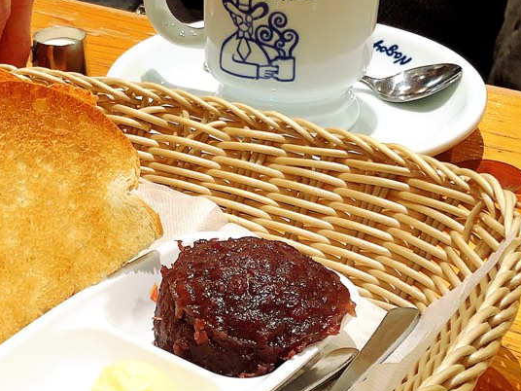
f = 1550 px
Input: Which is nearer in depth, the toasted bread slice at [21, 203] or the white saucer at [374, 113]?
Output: the toasted bread slice
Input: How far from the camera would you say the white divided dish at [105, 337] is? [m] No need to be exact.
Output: approximately 0.45 m
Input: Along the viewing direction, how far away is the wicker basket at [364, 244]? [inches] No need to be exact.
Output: approximately 19 in
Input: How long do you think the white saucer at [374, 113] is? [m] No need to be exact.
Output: approximately 0.14 m
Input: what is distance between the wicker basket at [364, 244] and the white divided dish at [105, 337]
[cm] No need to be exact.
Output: approximately 9 cm
